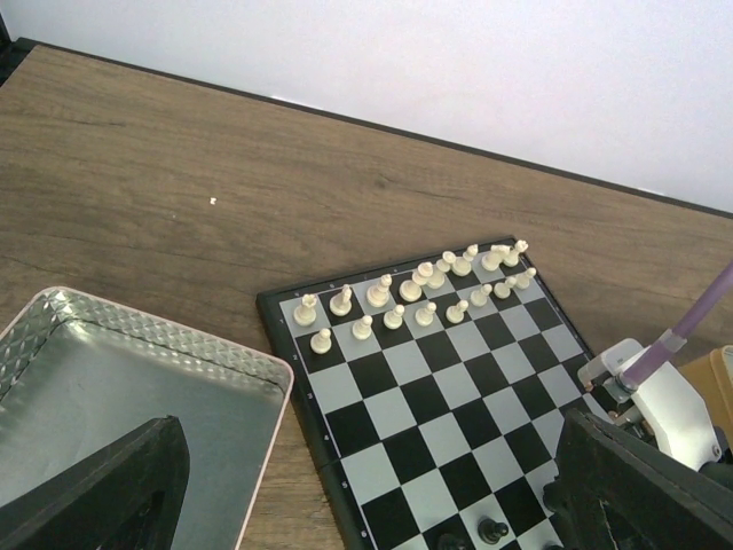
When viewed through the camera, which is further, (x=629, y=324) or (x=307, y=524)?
(x=629, y=324)

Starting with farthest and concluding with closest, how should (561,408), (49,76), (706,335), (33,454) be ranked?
(706,335) → (49,76) → (561,408) → (33,454)

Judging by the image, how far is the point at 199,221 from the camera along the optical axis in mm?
401

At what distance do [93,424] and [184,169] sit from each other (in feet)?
0.803

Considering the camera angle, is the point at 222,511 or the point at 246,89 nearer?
the point at 222,511

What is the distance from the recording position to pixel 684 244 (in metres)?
0.592

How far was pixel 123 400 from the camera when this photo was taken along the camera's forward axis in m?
0.304

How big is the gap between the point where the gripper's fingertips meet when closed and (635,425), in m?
0.222

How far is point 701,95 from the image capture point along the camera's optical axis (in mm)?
539

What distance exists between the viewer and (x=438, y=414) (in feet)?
1.132

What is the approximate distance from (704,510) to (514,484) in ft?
1.010

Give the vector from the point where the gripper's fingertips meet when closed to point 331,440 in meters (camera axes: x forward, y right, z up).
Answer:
(0.218, -0.028, -0.078)

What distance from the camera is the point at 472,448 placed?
33.7 centimetres

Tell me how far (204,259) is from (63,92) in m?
0.243

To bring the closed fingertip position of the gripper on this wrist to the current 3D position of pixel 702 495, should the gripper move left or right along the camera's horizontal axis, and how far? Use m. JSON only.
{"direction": "right", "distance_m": 0.043}

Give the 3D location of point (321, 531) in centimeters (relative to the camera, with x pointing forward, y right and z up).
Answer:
(29.5, -3.3, -16.7)

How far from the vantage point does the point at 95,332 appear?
1.051ft

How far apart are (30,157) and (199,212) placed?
0.152m

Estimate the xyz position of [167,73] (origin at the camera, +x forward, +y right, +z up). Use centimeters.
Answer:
(51.4, -23.5, 23.7)

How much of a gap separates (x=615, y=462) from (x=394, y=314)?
0.292m

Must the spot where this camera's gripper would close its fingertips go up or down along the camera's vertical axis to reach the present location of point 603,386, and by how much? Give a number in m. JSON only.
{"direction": "down", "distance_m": 0.027}

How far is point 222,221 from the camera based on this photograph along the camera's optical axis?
1.339 feet

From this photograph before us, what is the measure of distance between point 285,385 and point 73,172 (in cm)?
27.6

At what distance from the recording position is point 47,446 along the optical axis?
27.8cm

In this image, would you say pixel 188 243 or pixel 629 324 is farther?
pixel 629 324

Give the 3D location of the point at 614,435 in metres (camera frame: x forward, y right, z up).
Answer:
(0.078, 0.043, -0.027)

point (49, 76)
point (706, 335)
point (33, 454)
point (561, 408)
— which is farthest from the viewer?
point (706, 335)
